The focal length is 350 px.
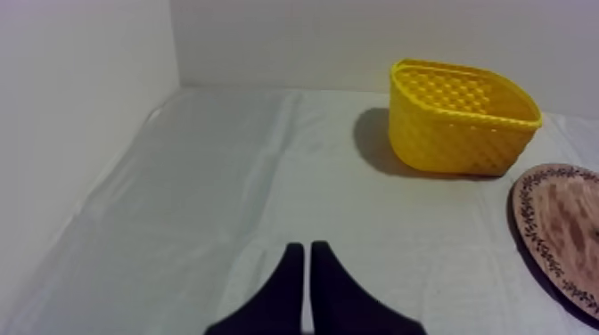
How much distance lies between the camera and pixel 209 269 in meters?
0.345

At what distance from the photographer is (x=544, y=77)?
59.6cm

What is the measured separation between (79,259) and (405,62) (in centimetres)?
56.5

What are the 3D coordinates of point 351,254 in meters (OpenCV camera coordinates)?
(0.055, 0.088, 0.355)

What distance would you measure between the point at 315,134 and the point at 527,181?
340mm

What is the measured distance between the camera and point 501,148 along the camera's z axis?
15.82 inches

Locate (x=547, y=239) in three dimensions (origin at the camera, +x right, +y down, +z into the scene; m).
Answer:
(0.305, 0.084, 0.336)

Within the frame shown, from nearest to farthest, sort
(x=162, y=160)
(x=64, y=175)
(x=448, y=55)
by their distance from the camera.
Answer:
(x=64, y=175) < (x=162, y=160) < (x=448, y=55)

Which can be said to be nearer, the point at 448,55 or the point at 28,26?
the point at 28,26

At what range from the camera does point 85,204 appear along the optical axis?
43.8cm

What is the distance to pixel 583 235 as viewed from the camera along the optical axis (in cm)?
33.5

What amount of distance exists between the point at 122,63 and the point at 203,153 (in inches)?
8.54

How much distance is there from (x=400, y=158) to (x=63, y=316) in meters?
0.477

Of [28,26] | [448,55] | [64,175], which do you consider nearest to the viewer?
[28,26]

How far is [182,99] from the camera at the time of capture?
691mm

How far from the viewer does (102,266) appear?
1.137ft

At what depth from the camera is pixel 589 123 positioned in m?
0.597

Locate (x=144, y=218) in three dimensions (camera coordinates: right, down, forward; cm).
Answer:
(-19.9, 6.2, 41.1)

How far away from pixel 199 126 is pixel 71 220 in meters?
0.275

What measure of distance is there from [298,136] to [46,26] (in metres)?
0.411

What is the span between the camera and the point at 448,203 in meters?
0.408

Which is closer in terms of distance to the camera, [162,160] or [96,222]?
[96,222]

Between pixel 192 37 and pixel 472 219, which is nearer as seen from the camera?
pixel 472 219
